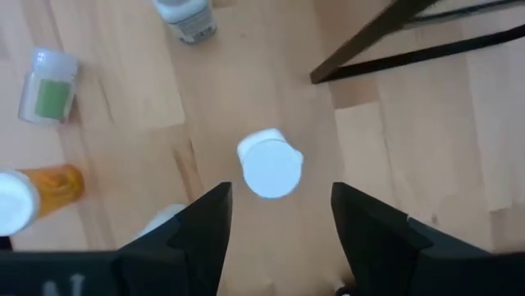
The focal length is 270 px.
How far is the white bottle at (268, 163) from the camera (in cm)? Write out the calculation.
Physical span ≈ 3.8 cm
Opposite edges: (248, 184), (289, 143)
Span in the image = √((289 − 248)² + (184 − 143)²) = 58 px
Distance from the camera = focal length × physical span / span in the image = 270 × 3.8 / 58 = 17.7 cm
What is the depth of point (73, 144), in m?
0.25
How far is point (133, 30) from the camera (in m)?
0.24
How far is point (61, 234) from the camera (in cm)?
25.4
